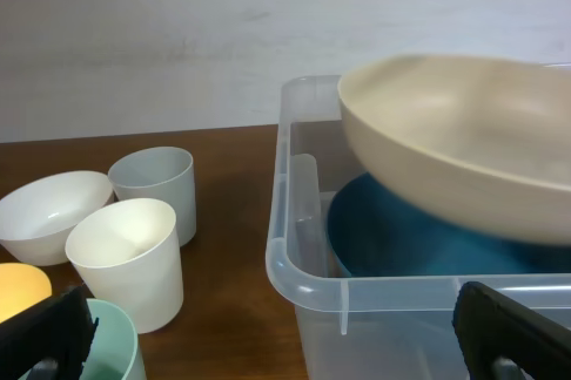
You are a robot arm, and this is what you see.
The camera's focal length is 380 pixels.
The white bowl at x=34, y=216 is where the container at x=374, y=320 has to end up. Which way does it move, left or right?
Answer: left
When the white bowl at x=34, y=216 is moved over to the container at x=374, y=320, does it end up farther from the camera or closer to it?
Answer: closer
